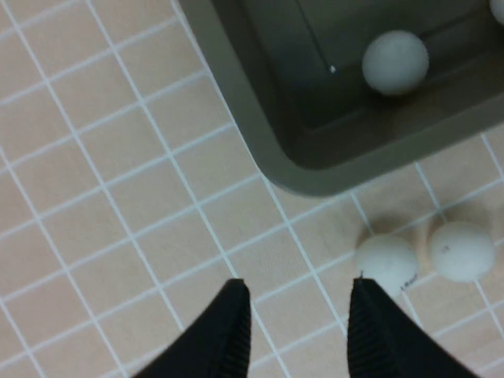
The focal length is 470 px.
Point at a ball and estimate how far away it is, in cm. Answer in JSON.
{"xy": [395, 62], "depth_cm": 27.8}
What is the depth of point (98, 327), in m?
0.315
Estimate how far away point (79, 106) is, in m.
0.308
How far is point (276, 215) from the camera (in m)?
0.316
